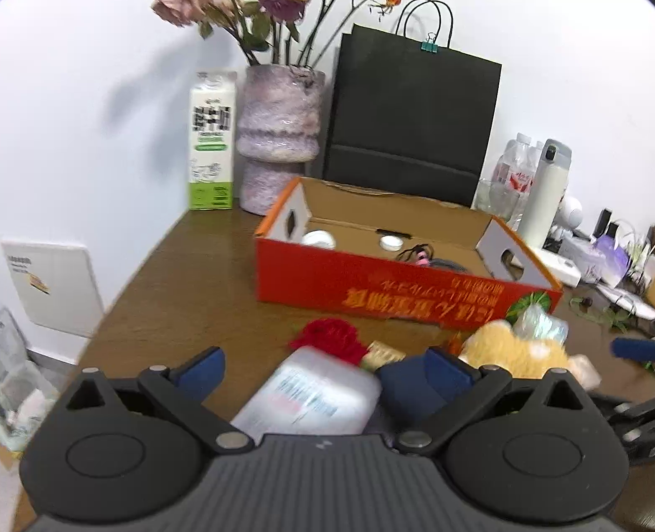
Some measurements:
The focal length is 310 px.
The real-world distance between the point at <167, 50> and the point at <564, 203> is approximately 92 cm.
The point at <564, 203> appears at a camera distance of 57 cm.
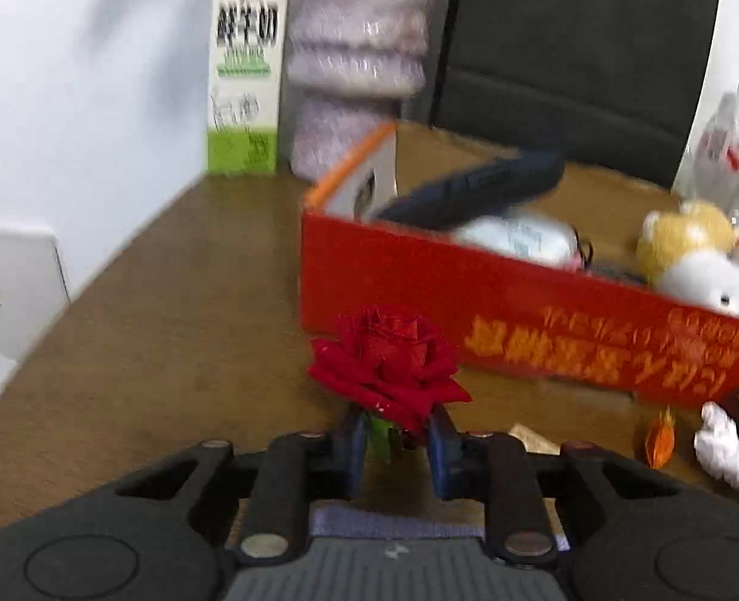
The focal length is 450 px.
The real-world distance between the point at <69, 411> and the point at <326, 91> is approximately 32 cm.
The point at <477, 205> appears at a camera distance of 28 cm.
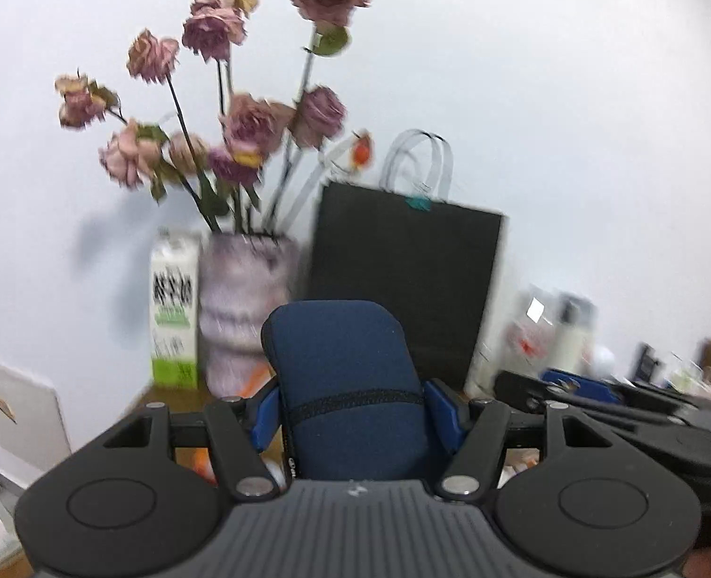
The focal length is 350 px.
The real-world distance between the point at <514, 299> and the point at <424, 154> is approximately 30 cm.
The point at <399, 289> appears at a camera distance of 47 cm.
